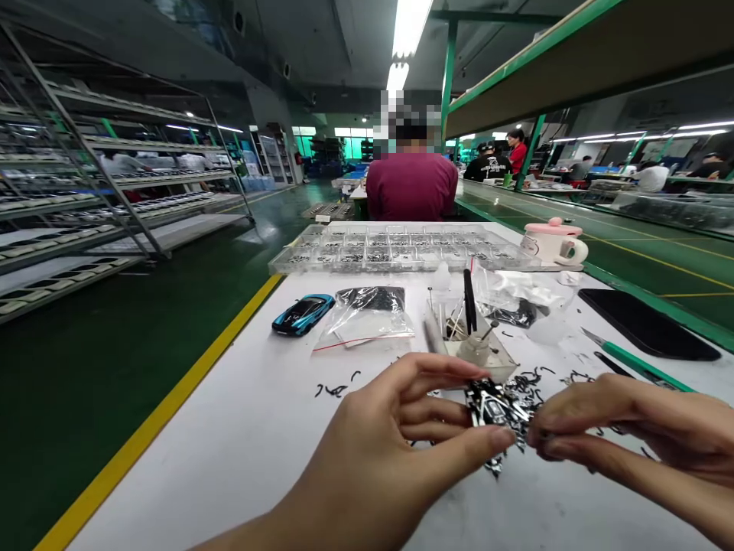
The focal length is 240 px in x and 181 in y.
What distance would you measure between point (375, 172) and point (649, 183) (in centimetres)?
624.5

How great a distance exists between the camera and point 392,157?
41.77 inches

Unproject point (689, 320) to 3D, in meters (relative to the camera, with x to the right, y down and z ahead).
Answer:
(0.483, 0.090, 0.307)

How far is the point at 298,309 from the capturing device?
337 millimetres

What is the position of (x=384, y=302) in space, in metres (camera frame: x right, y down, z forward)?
(0.026, 0.052, 0.356)

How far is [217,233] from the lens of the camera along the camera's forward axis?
3.14 m

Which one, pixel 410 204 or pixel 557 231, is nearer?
pixel 557 231

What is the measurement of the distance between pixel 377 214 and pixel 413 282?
0.89m

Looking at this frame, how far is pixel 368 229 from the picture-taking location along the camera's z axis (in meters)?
0.68

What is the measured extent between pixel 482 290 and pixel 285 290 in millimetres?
316

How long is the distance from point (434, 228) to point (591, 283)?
410 millimetres

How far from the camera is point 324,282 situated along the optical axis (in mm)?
445

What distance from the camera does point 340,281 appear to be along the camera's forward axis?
444 mm

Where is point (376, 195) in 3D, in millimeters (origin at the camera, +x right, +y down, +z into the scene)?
(48, -491, 1133)

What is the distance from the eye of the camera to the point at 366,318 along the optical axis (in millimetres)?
328

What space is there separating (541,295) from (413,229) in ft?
1.44

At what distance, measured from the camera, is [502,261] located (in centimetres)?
46.5

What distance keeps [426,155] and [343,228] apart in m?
0.71

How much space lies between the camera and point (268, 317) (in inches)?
13.93

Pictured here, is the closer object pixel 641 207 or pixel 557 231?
pixel 557 231
